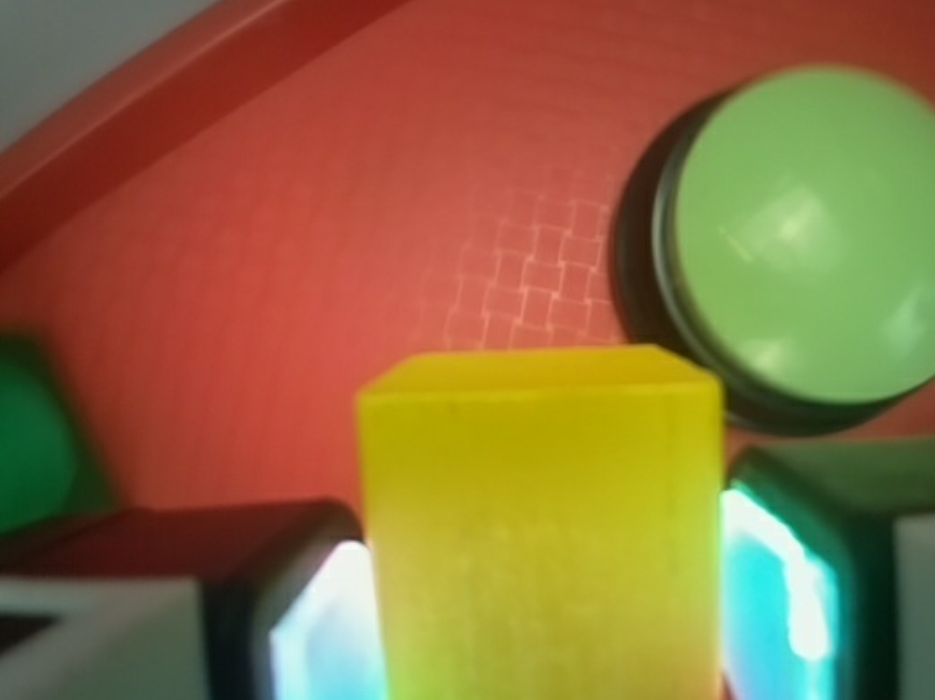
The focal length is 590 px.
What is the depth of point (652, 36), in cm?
15.8
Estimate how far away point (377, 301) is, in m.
0.147
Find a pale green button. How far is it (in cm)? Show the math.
Location: (832, 247)
Endpoints: (729, 93), (913, 391)
Size in the image = sqrt((913 - 729)^2 + (391 - 93)^2) = 350 px
Physical size: about 7.1 cm
Distance = focal length * physical size / size in the image = 590 * 7.1 / 350 = 12.0 cm
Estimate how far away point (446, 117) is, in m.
0.152
